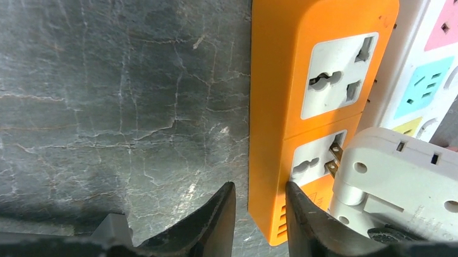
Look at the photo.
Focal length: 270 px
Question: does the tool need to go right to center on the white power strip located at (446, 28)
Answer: yes

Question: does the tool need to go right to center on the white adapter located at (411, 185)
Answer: yes

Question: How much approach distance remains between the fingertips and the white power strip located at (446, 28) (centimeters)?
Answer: 4.8 cm

